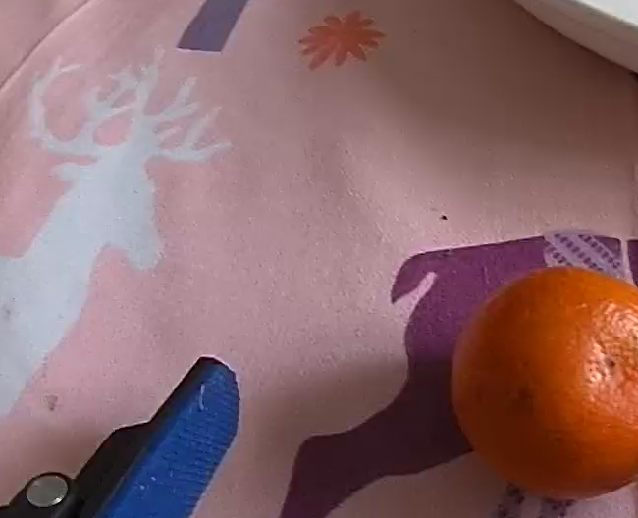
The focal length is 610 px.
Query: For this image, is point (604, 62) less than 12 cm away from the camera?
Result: no
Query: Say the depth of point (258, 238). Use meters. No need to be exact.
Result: 0.17 m
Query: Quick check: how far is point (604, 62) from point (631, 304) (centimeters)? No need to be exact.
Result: 12 cm
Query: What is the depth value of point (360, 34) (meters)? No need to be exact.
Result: 0.22 m
